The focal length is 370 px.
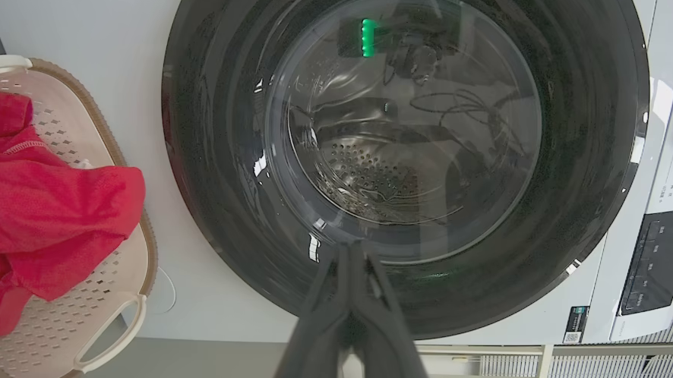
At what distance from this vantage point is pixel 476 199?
399 millimetres

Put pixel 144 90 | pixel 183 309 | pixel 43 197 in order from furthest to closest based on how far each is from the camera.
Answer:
1. pixel 183 309
2. pixel 144 90
3. pixel 43 197

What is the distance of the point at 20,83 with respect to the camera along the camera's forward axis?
0.357 m

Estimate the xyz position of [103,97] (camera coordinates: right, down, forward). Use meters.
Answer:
(-0.254, -0.100, 0.417)

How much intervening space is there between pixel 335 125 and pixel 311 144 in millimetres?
35

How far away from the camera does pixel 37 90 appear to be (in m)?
0.376

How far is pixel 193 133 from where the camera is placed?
0.381 meters

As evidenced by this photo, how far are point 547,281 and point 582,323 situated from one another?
156 mm

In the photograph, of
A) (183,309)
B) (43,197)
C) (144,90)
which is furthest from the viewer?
(183,309)

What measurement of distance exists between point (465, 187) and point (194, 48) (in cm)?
30.3

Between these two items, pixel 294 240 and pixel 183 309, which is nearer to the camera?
pixel 294 240

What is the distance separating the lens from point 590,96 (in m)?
0.301

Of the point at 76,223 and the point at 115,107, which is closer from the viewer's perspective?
the point at 76,223

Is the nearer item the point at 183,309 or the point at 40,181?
the point at 40,181

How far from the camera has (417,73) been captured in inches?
14.69

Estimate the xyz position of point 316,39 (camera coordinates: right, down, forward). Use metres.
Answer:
(-0.020, -0.149, 0.372)

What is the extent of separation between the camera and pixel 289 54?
0.376 metres

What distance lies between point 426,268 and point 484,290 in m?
0.067

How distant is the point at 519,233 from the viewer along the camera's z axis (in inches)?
15.01

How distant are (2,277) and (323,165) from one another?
0.318 m

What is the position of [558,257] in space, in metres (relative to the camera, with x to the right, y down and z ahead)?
(0.223, 0.069, 0.362)

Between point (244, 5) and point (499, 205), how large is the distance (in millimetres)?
316

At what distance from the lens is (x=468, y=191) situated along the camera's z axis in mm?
401
